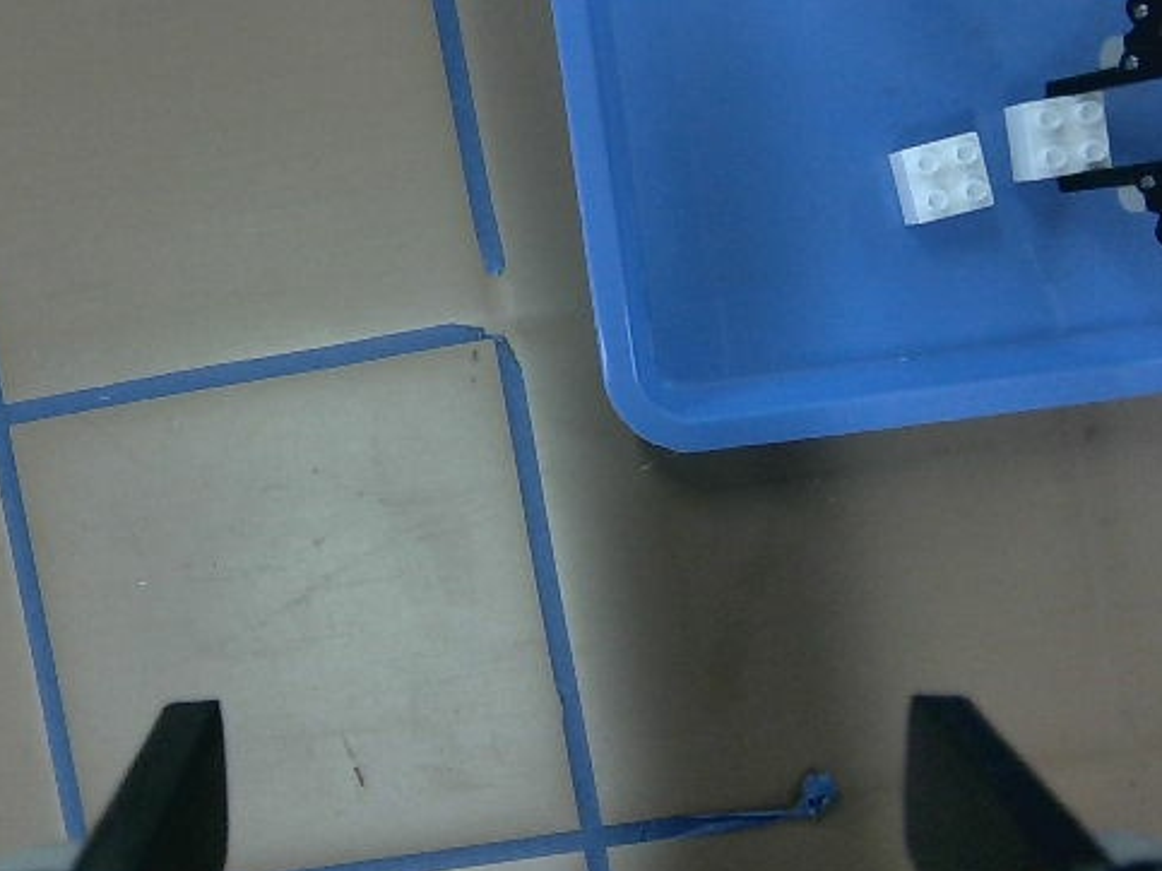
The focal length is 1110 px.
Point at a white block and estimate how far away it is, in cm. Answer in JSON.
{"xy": [941, 174], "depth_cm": 46.9}
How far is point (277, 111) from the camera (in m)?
0.508
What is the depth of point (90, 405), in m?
0.519
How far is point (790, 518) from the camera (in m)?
0.500
